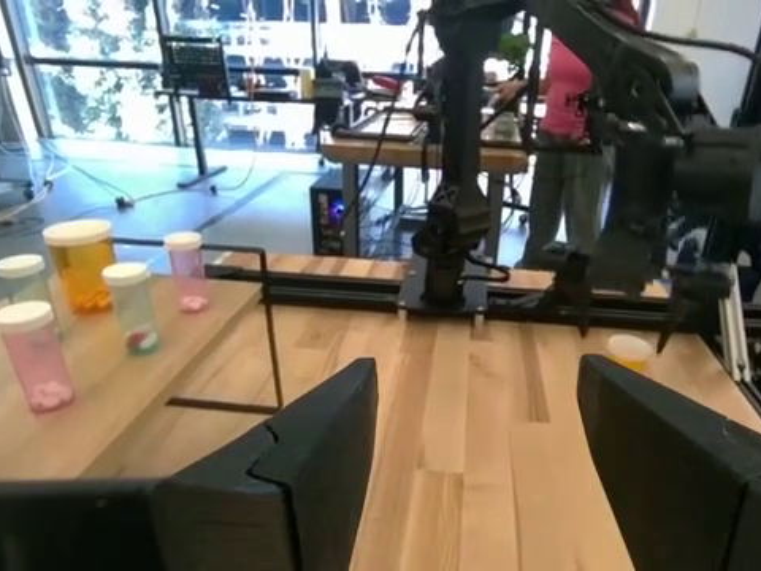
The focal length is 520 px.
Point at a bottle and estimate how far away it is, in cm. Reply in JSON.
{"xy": [127, 276], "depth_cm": 33.4}
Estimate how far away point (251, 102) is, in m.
4.121
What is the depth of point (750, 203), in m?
0.409
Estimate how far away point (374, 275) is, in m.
0.839
